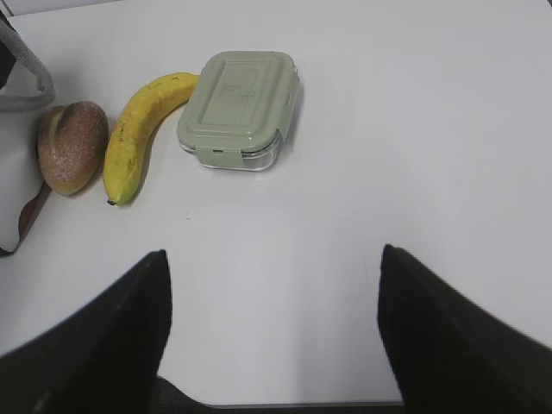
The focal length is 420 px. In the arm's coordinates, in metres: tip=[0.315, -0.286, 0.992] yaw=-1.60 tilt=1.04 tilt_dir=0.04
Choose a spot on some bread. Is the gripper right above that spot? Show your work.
Bread: at (73, 147)
Where the gripper would land: (309, 404)
Gap right in the image ≈ -0.222 m
Gap up in the image ≈ 0.239 m
Image right, in the arm's axes = (cos(yaw), sin(yaw)) = (cos(-1.60), sin(-1.60)) = (-0.029, -1.000)
Image up, in the arm's axes = (-sin(yaw), cos(yaw)) = (1.000, -0.029)
Move = gap right · image right + gap up · image up = -0.222 · (-0.029, -1.000) + 0.239 · (1.000, -0.029) = (0.245, 0.215) m
Goal = tip + move = (0.315, -0.286) + (0.245, 0.215) = (0.560, -0.071) m
Length of the move = √(0.245² + 0.215²) = 0.326 m
Lined up (within 0.02 m)? 0.326 ≥ 0.02, so no
